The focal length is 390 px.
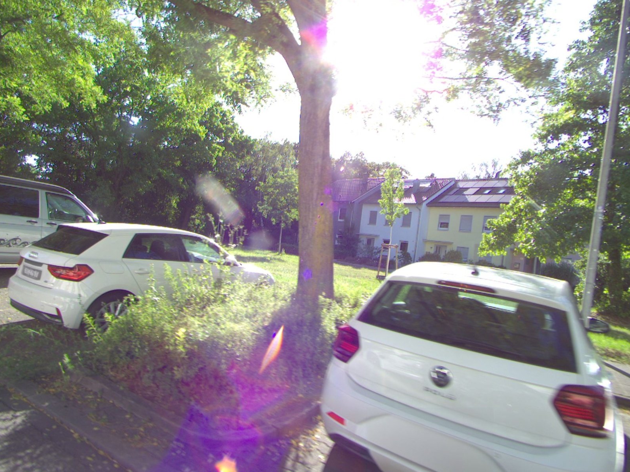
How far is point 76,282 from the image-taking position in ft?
13.8

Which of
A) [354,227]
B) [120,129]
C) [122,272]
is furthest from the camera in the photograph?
[354,227]

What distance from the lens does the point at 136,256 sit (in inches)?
195

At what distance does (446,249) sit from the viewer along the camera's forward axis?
123 feet

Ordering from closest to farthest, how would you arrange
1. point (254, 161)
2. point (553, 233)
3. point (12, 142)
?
point (553, 233)
point (12, 142)
point (254, 161)

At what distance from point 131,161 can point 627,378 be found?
3330 cm

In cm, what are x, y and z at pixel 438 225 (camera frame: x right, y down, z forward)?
(1167, -92, 3702)

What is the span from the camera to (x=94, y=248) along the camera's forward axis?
452 cm

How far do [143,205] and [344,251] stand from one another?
24402 millimetres

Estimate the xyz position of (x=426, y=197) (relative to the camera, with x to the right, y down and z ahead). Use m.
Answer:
(10.68, -3.55, 37.57)

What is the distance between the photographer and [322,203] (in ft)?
17.3

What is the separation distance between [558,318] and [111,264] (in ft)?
14.5

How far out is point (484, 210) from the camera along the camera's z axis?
1334 inches

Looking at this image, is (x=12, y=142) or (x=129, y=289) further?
(x=12, y=142)

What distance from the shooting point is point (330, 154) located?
544 cm

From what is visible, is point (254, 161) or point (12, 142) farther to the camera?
point (254, 161)

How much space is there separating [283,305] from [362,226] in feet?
123

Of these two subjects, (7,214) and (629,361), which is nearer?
(629,361)

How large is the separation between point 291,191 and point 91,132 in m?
15.5

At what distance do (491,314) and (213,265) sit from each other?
132 inches

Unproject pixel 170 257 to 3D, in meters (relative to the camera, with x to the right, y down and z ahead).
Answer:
(-1.98, 0.29, 5.27)

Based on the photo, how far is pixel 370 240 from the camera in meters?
42.3

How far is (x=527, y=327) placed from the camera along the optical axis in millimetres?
2394
